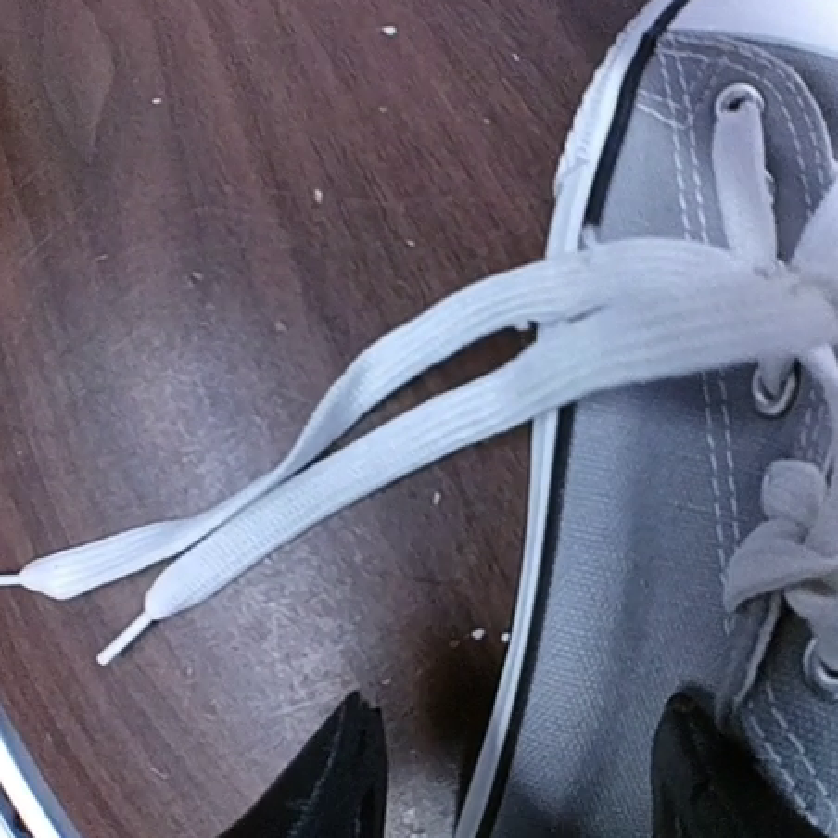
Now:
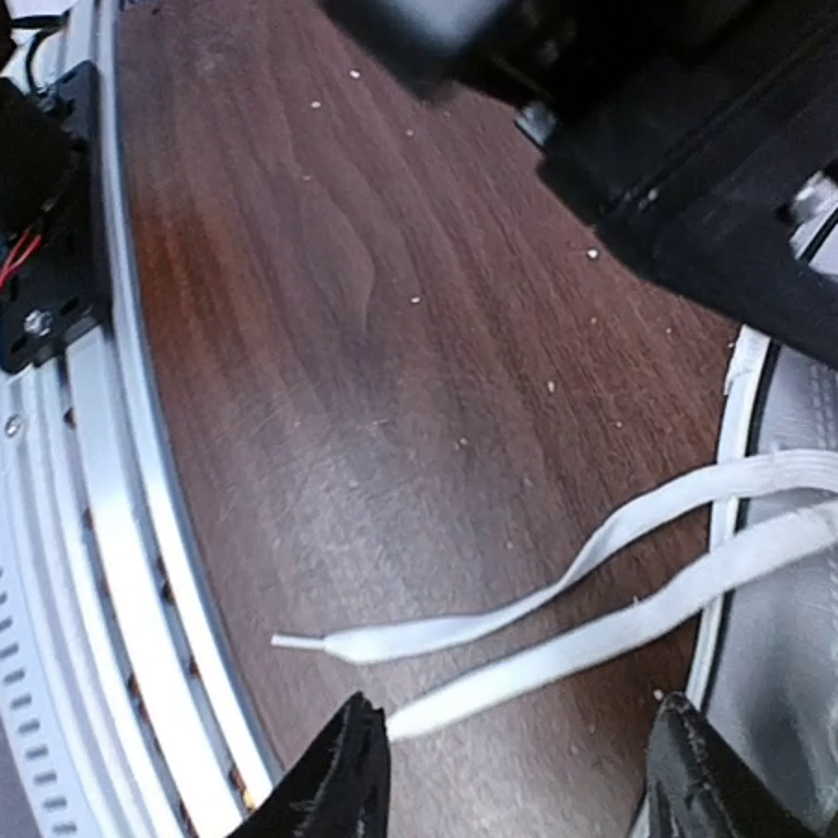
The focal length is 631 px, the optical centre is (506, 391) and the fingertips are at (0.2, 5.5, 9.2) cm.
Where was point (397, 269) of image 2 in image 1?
[141, 67]
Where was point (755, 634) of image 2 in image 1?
[600, 553]
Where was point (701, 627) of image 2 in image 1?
[526, 544]
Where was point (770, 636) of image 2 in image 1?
[622, 556]
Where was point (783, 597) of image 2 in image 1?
[637, 495]
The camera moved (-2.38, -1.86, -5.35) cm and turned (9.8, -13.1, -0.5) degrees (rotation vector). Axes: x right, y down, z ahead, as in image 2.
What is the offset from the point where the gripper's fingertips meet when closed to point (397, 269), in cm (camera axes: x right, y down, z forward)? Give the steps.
Match in image 1: (141, 67)
Lens distortion: too large to triangulate
Estimated depth: about 21.5 cm
Right of the camera = (x - centre x) * depth / focal length = (397 - 506) * 21.5 / 631 = -3.7 cm
Down from the camera = (y - centre y) * depth / focal length = (269 - 391) * 21.5 / 631 = -4.2 cm
From the fingertips = (right, down, depth) - fingertips = (-3.7, -4.2, 21.5) - (0.2, 5.5, 9.2) = (-3.9, -9.7, 12.3) cm
Would closing now pinch that exact spot? no
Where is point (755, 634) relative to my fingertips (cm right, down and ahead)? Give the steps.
Match in image 1: (600, 553)
Lens distortion: too large to triangulate
Estimated depth: about 14.9 cm
Right of the camera: about 6.6 cm
Down from the camera: about 6.4 cm
From the fingertips = (right, down, depth) - fingertips = (6.6, 6.4, 14.9) - (0.2, 5.5, 9.2) = (6.4, 0.9, 5.7) cm
Would closing now pinch that exact spot? no
